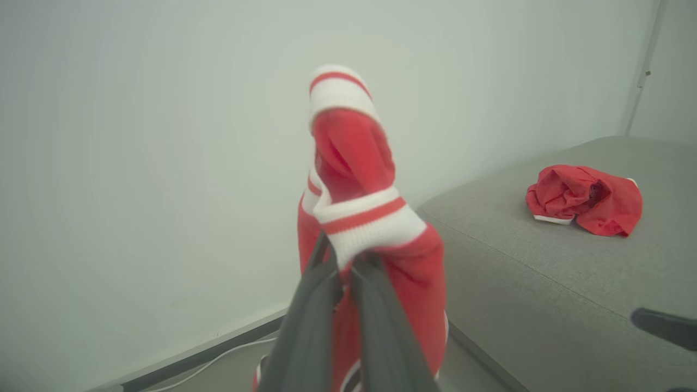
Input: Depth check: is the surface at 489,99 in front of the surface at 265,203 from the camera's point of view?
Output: No
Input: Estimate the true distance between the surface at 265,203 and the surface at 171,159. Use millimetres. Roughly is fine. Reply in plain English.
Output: The estimated distance from the surface at 171,159 to the surface at 265,203 is 208 millimetres.
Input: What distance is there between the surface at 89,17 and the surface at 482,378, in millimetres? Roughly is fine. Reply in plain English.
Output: As the crow flies, the surface at 89,17 to the surface at 482,378 is 1008 millimetres.
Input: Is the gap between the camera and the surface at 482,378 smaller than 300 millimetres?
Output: No
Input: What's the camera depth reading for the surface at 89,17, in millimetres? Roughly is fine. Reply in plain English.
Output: In this image, the depth of the surface at 89,17 is roughly 371 millimetres.
